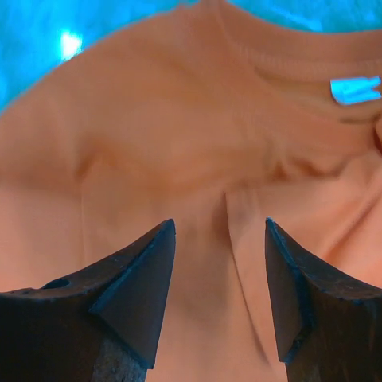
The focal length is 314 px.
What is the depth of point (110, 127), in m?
0.171
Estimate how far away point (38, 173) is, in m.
0.165
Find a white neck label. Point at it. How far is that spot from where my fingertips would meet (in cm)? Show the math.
Where the fingertips would meet: at (218, 228), depth ≈ 14.9 cm
White neck label: at (357, 88), depth ≈ 19.6 cm
Ahead = object depth - fingertip depth = 19.6 - 14.9 = 4.7 cm
Right of the fingertips ≈ 8.6 cm
Down from the fingertips ≈ -8.2 cm
Distance = √(ahead² + right² + down²) = √(4.7² + 8.6² + (-8.2)²) = 12.8 cm
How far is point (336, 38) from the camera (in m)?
0.191
